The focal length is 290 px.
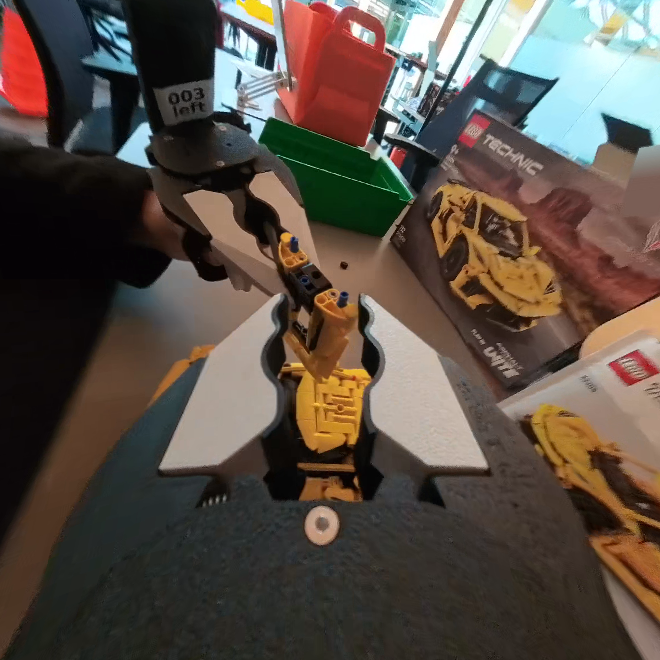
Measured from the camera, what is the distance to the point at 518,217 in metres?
0.415

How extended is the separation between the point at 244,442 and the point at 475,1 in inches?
272.83

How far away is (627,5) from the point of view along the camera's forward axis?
11.352ft

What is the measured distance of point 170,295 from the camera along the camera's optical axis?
333 millimetres

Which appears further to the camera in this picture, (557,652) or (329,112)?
(329,112)

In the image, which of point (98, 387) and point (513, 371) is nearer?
point (98, 387)

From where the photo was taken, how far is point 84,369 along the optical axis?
0.821 feet

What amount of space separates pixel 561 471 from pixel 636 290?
213 millimetres

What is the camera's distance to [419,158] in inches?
35.89

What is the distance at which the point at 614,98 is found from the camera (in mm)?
3265

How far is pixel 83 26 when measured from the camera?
0.900 meters

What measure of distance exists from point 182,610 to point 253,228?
21.7 cm

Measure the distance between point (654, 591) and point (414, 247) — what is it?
0.517 m

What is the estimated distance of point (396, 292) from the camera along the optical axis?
515mm

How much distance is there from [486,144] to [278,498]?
0.564 metres

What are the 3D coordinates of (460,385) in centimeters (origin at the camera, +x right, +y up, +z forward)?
(3.8, -1.6, 8.4)

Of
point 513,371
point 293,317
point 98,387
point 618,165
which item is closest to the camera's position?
point 293,317

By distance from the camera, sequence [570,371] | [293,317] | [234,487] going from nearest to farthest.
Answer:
[234,487], [293,317], [570,371]

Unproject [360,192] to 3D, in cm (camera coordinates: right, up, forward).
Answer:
(5.6, 26.0, 53.8)

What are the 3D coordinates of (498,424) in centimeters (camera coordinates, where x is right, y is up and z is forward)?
(4.2, -2.4, 7.3)

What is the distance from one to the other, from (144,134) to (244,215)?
53.5 cm

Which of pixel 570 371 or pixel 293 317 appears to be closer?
pixel 293 317

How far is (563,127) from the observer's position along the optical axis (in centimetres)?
365.8
